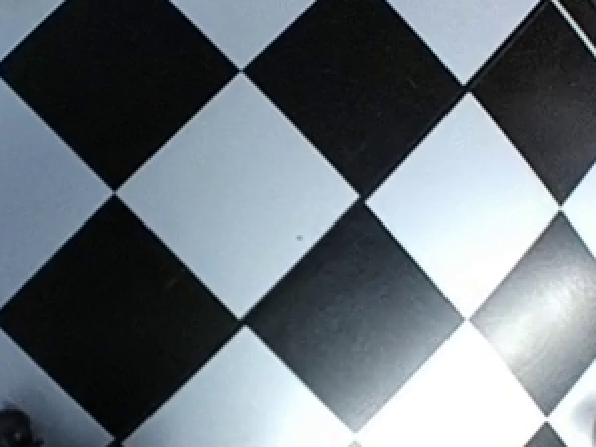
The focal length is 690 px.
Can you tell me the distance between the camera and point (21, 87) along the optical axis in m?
0.113

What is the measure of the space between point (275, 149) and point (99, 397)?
0.181ft

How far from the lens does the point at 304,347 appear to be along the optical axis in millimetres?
126

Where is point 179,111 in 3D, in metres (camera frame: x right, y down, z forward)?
(-0.021, -0.020, 0.120)

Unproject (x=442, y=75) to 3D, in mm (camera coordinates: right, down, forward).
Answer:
(29, -29, 132)

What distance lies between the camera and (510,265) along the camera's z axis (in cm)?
13.7

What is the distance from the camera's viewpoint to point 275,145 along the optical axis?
0.124m

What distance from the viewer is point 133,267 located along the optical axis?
118mm

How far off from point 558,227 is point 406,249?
0.118 feet

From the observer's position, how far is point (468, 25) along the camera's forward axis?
134 mm

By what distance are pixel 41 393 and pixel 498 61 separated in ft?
0.361

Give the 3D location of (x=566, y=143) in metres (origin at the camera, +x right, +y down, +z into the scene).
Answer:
(0.058, -0.017, 0.140)

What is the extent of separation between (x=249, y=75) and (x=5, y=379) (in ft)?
0.232

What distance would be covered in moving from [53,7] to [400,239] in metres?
0.077

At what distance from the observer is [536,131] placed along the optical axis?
0.138 meters

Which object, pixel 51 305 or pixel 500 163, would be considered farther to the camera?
pixel 500 163

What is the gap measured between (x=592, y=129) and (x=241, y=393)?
0.305 feet

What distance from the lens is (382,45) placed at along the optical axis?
5.09 inches

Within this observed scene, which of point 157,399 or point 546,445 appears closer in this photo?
point 157,399

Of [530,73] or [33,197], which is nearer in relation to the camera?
[33,197]

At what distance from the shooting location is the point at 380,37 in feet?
0.424
